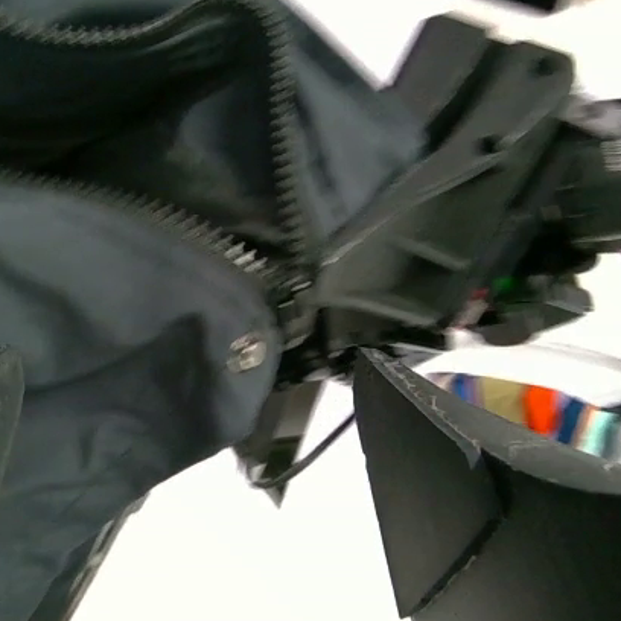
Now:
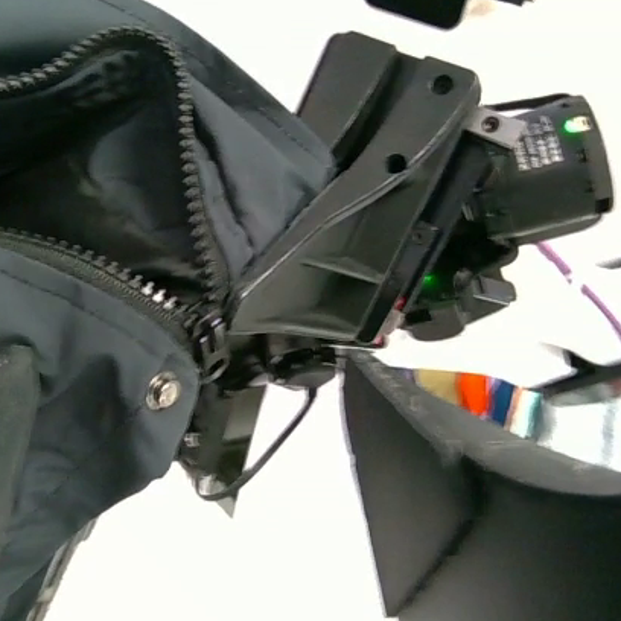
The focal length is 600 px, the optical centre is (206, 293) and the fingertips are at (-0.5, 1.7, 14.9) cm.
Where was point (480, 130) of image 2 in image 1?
[576, 118]
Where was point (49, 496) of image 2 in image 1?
[119, 457]
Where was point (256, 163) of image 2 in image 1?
[346, 136]
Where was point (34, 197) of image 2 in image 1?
[124, 162]
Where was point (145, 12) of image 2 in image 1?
out of view
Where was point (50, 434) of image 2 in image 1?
[124, 395]
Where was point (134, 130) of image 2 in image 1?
[227, 97]
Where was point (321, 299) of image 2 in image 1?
[402, 281]
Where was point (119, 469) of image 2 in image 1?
[194, 432]
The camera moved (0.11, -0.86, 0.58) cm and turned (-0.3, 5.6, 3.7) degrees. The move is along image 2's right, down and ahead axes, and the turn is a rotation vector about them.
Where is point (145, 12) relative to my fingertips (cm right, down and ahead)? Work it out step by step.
Same point in image 1: out of view, so can't triangulate
Depth ≈ 16.2 cm
Right of the camera = (x − centre x) × depth ÷ focal length = (145 − 206) × 16.2 ÷ 600 = -1.6 cm
Down from the camera = (y − centre y) × depth ÷ focal length = (12 − 293) × 16.2 ÷ 600 = -7.6 cm
From the fingertips = (right, down, depth) − fingertips = (-1.6, -7.6, 16.2) − (-0.5, 1.7, 14.9) = (-1.1, -9.3, 1.3) cm
Between the fingers? no
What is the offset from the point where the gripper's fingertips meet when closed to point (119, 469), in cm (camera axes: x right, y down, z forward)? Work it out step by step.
Same point in image 1: (194, 432)
Lens distortion: small
Without the rotation = (194, 432) rotated by (0.3, -5.6, -3.7) degrees = (144, 432)
Shift in y = 432 − 469 = -37 px
Pixels from centre = 432 − 293 = 139 px
Depth = (focal length × move down − pixels from centre × move ahead) ÷ shift = (600 × (-0.86) − 139 × 0.58) ÷ (-37) = (-516 − 80.62) ÷ (-37) = -596.62 ÷ (-37) = 16.1 cm
Right of the camera = (x − centre x) × depth ÷ focal length = (119 − 206) × 16.1 ÷ 600 = -2.3 cm
Down from the camera = (y − centre y) × depth ÷ focal length = (469 − 293) × 16.1 ÷ 600 = 4.7 cm
From the fingertips = (right, down, depth) − fingertips = (-2.3, 4.7, 16.1) − (-0.5, 1.7, 14.9) = (-1.8, 3.0, 1.2) cm
Between the fingers? no
